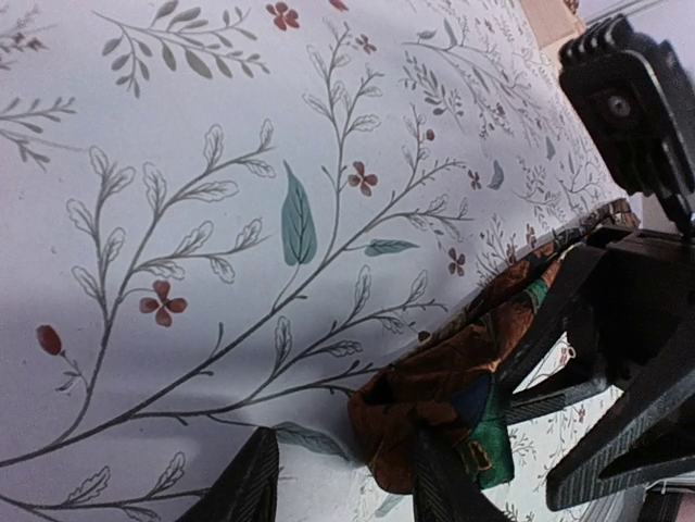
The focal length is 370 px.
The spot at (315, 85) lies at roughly 5 inches from the camera.
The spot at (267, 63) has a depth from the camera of 5 inches.
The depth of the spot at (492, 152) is 8 inches.
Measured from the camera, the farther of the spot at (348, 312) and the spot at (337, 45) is the spot at (337, 45).
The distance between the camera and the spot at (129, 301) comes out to 3 inches.
